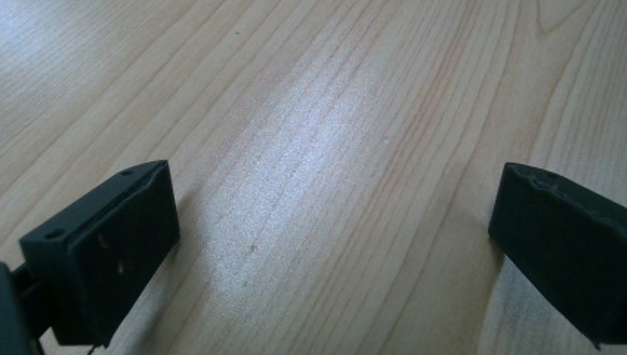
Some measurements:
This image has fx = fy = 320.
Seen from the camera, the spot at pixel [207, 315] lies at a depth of 9 centimeters.
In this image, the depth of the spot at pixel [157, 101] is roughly 11 centimeters.
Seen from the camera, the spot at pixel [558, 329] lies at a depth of 9 centimeters.
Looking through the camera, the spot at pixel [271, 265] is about 9 centimeters away.
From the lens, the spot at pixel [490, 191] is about 10 centimeters away.
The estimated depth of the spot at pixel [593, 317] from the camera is 6 centimeters.
